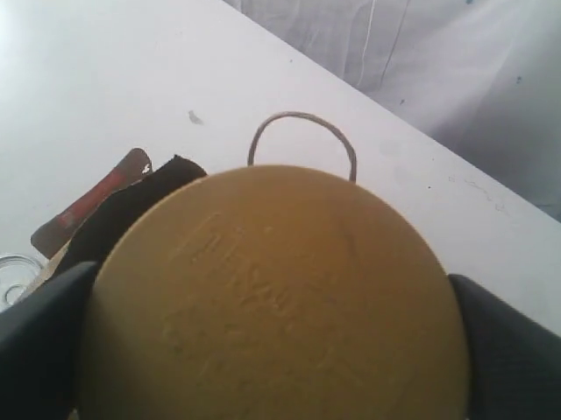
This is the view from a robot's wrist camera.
Pixel x=328, y=167 or the gold lid near x=271, y=289: which one is farther away from the camera? Reply in plain English. -> Between pixel x=328, y=167 and the gold lid near x=271, y=289, the more distant from the lens is pixel x=328, y=167.
Which one is closer to the lens, pixel x=74, y=87 or pixel x=338, y=382, in this image? Reply in plain English. -> Of the two, pixel x=74, y=87 and pixel x=338, y=382, the one nearest the camera is pixel x=338, y=382.
I want to know how far pixel x=212, y=145 is from the camera. Give it in cm. Reply in plain English. -> The scene depth at pixel x=212, y=145 is 58.1 centimetres.
Which one is farther, camera-wise: pixel x=124, y=59 or pixel x=335, y=319? Reply in plain English. -> Of pixel x=124, y=59 and pixel x=335, y=319, the more remote from the camera is pixel x=124, y=59.
distance from camera to pixel x=343, y=349, in cm? Reply in plain English. -> The scene depth at pixel x=343, y=349 is 7.2 centimetres.
Measure pixel x=335, y=319 to the gold lid near x=271, y=289, straight line. Give it in cm. Reply in plain English. -> Measured in 3D, the distance from pixel x=335, y=319 to the gold lid near x=271, y=289 is 1.2 centimetres.
